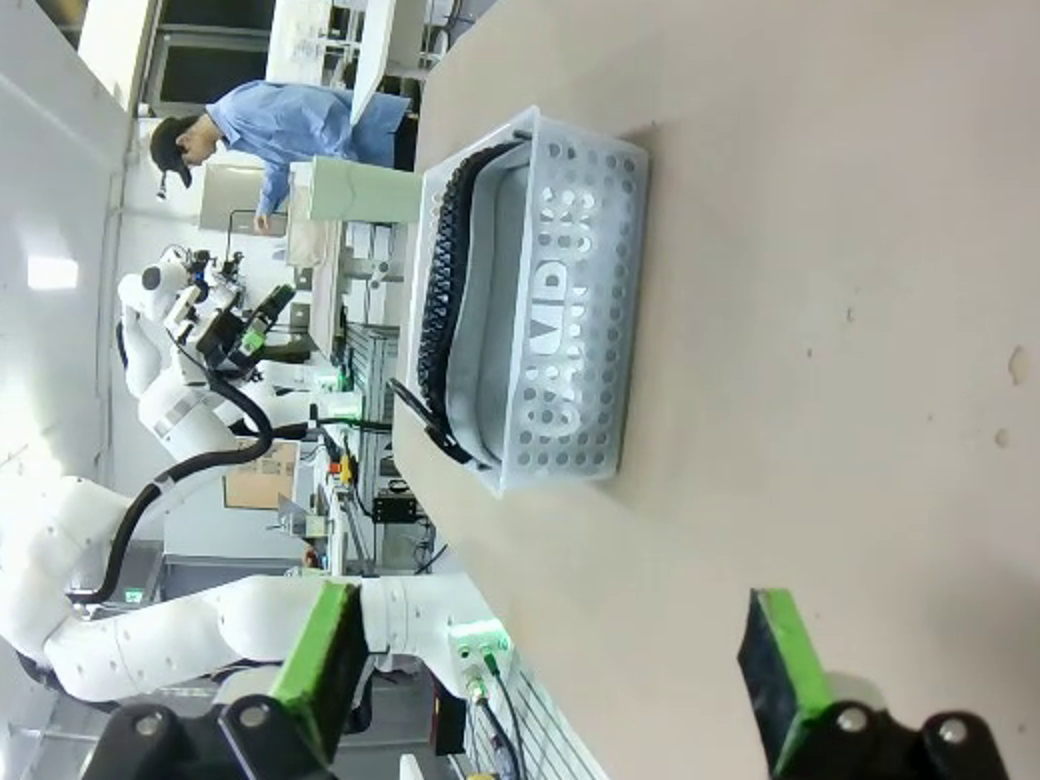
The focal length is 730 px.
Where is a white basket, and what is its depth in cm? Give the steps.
Pixel: (585, 189)
Edge pixels: (504, 491), (541, 117)
Apparent span = sqrt((541 - 504)^2 + (491 - 117)^2) = 376 px
Actual span: about 19.8 cm
Distance from the camera = focal length * actual span / apparent span = 730 * 19.8 / 376 = 38.4 cm
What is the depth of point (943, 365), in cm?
20.9
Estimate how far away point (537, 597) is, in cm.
59.6
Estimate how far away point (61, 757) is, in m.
3.295
